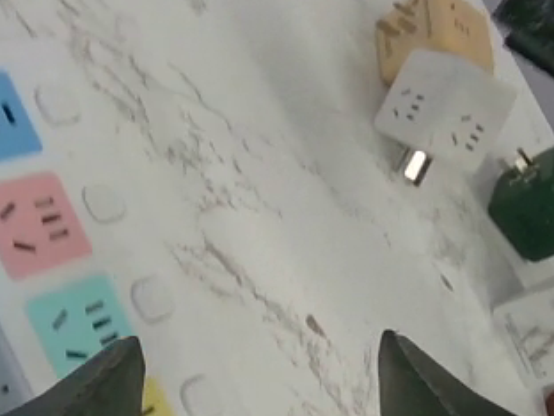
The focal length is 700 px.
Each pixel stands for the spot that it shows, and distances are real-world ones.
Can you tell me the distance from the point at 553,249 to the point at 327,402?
0.250m

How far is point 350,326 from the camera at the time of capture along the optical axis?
14.70 inches

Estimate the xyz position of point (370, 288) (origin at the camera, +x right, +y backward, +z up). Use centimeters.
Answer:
(5.3, -39.7, -4.7)

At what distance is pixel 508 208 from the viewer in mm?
509

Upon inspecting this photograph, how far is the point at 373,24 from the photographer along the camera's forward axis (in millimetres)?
517

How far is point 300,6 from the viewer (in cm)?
46.5

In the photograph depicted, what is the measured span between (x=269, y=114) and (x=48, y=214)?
17.8 centimetres

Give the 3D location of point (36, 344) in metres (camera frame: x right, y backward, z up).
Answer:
(-0.080, -0.226, -0.045)

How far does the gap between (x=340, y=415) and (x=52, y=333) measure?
0.167 meters

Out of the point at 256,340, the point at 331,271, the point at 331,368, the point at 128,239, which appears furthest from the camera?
the point at 331,271

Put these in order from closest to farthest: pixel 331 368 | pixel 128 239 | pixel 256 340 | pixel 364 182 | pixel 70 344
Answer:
pixel 70 344 < pixel 128 239 < pixel 256 340 < pixel 331 368 < pixel 364 182

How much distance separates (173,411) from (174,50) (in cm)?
19.9

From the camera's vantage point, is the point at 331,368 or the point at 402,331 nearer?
the point at 331,368

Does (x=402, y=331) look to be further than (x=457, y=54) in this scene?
No

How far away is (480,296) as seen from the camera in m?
0.469

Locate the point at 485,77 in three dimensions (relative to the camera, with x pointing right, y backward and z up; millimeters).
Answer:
(125, -427, 78)

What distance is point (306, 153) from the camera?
0.408m

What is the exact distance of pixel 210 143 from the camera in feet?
1.184

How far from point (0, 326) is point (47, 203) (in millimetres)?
50

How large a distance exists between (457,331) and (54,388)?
1.185ft

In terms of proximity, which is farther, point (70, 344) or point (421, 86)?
point (421, 86)

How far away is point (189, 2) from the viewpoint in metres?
0.395

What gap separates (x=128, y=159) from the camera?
0.322 metres
